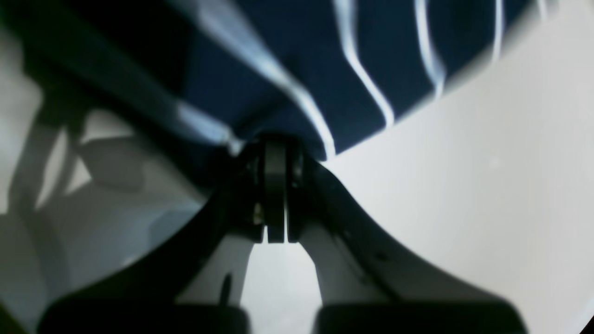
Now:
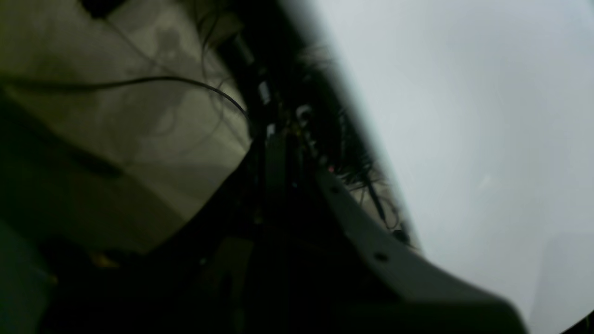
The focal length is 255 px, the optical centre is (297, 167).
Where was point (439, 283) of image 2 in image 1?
on the gripper
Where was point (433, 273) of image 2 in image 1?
on the gripper
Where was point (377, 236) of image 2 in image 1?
on the gripper
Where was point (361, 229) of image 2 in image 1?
on the gripper
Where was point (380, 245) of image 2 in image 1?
on the gripper
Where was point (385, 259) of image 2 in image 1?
on the gripper
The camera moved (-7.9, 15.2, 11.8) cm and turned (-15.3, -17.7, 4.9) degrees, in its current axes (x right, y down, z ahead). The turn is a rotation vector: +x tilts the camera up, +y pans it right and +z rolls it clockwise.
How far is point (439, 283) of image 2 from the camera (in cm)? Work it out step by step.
Same point in image 1: it moves with the camera, so can't triangulate
Depth ≈ 5.1 cm
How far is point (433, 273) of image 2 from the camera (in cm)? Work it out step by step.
Same point in image 1: it moves with the camera, so can't triangulate
Depth ≈ 5.4 cm
